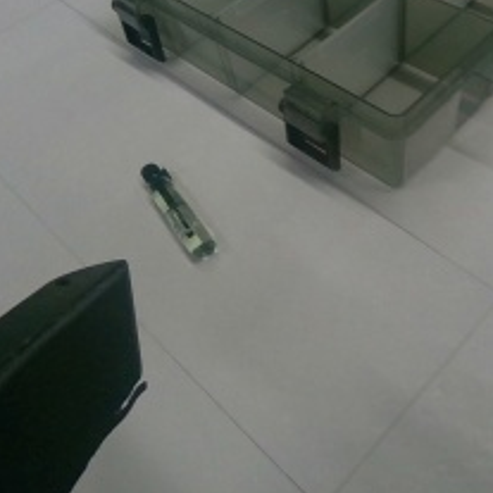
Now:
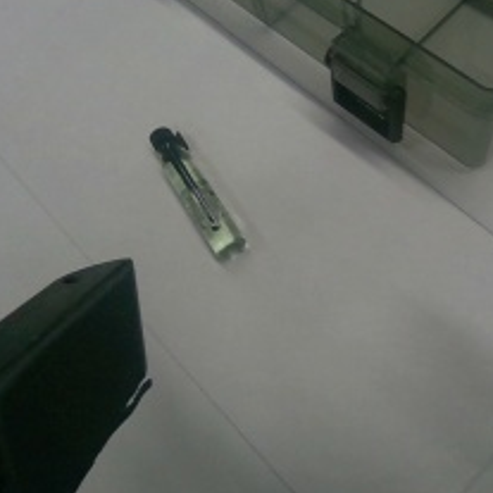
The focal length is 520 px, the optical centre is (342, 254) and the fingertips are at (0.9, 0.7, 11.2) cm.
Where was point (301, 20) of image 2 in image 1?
[263, 89]
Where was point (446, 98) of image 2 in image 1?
[368, 128]
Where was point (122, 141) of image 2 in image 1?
[117, 176]
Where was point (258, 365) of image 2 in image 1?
[223, 340]
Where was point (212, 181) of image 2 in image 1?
[190, 203]
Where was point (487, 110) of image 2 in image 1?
[394, 133]
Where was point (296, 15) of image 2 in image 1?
[260, 85]
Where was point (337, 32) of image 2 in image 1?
[287, 85]
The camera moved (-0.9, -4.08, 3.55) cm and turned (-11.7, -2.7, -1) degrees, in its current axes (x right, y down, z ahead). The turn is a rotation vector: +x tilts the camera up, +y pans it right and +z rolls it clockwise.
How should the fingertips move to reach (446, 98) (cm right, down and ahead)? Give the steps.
Same point in image 1: (368, 128)
Lens distortion: small
Corrected for the turn = (368, 128) rotated by (11.7, 2.7, 1) degrees = (399, 8)
Parallax in y = 8 - 98 = -90 px
Pixels from centre = 8 - 254 = -246 px
Depth = (focal length * move down - pixels from centre * move ahead) / parallax = (520 * (-4.08) - (-246) * 3.55) / (-90) = (-2121.6 - (-873.3)) / (-90) = -1248.3 / (-90) = 13.9 cm
Right of the camera = (x - centre x) * depth / focal length = (446 - 342) * 13.9 / 520 = 2.8 cm
Down from the camera = (y - centre y) * depth / focal length = (98 - 254) * 13.9 / 520 = -4.2 cm
Offset = (right, down, depth) - fingertips = (2.8, -4.2, 13.9) - (0.9, 0.7, 11.2) = (1.9, -4.9, 2.7) cm
Is that point where the fingertips would close? no
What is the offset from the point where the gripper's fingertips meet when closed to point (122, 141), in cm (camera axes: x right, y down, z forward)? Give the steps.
Same point in image 1: (117, 176)
Lens distortion: small
Corrected for the turn = (117, 176) rotated by (11.7, 2.7, 1) degrees = (137, 61)
Parallax in y = 61 - 141 = -80 px
Pixels from centre = 61 - 254 = -193 px
Depth = (focal length * move down - pixels from centre * move ahead) / parallax = (520 * (-4.08) - (-193) * 3.55) / (-80) = (-2121.6 - (-685.15)) / (-80) = -1436.45 / (-80) = 18.0 cm
Right of the camera = (x - centre x) * depth / focal length = (122 - 342) * 18.0 / 520 = -7.6 cm
Down from the camera = (y - centre y) * depth / focal length = (141 - 254) * 18.0 / 520 = -3.9 cm
Offset = (right, down, depth) - fingertips = (-7.6, -3.9, 18.0) - (0.9, 0.7, 11.2) = (-8.5, -4.6, 6.8) cm
Is that point where the fingertips would close? no
